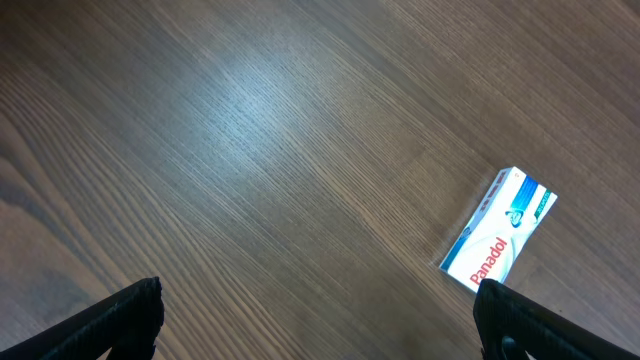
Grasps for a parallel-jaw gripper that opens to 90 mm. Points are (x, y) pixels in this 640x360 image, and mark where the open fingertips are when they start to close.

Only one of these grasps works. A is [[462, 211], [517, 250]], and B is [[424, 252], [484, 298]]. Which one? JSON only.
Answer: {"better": "A", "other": "off_balance"}

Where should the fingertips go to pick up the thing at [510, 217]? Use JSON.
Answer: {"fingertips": [[456, 206], [526, 252]]}

